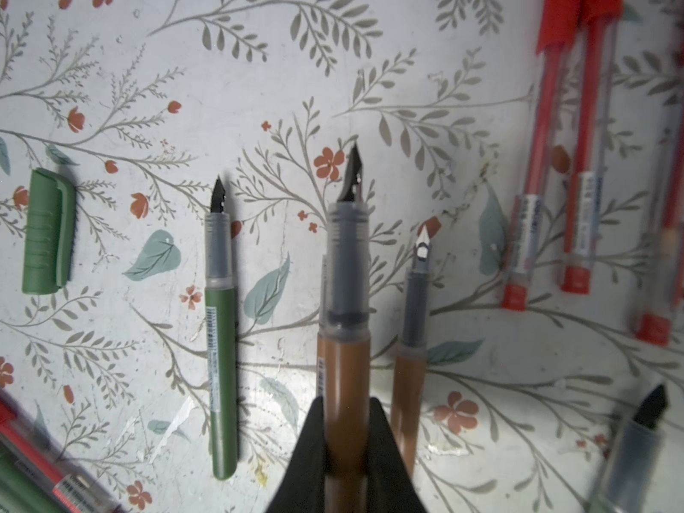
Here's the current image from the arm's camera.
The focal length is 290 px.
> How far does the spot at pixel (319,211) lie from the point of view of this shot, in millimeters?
122 mm
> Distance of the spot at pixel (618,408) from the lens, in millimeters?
100 mm
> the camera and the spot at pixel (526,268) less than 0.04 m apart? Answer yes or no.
no
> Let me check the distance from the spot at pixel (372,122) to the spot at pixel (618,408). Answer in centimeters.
13.3 cm
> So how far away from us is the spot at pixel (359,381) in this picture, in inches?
2.7 in
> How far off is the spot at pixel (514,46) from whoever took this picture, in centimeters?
10.1 cm
